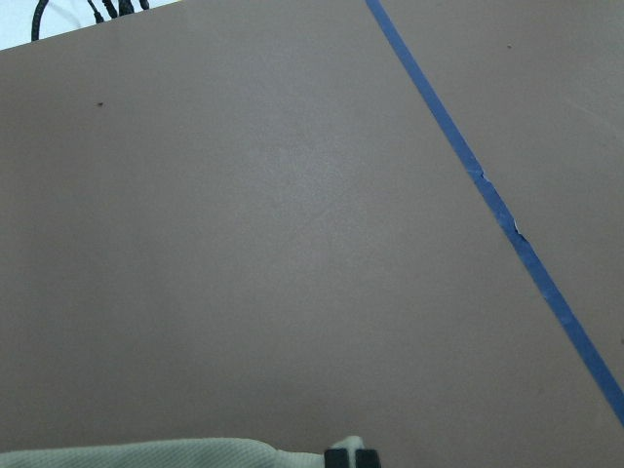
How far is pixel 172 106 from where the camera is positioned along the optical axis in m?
0.311

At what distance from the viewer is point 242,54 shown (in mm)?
332

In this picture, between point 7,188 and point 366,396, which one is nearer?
point 366,396

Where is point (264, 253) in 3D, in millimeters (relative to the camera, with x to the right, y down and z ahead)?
(-28, 12, 262)

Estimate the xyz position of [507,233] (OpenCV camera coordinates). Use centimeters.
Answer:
(11.7, 0.1, 27.0)

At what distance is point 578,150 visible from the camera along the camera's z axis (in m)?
0.295

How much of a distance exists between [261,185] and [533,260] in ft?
0.554

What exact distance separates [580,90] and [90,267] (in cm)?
34.4

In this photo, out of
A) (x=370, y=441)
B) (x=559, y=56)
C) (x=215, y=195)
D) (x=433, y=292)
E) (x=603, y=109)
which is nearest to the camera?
(x=370, y=441)

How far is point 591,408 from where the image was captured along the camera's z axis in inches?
9.01

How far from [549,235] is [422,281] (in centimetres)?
8.4

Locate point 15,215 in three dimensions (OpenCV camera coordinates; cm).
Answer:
(-18.1, -1.0, 27.4)

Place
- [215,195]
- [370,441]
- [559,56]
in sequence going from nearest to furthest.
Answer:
[370,441] < [215,195] < [559,56]

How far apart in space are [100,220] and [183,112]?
92 mm

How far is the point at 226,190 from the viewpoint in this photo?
0.282 m

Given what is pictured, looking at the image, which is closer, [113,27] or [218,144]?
[218,144]

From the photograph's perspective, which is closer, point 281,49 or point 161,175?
point 161,175

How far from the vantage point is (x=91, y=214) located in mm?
275

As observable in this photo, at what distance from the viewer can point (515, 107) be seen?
0.310 m

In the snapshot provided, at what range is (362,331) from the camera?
0.797ft

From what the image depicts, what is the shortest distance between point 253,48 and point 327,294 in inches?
7.78

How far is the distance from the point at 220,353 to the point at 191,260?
0.188 feet

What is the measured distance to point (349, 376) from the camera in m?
0.231
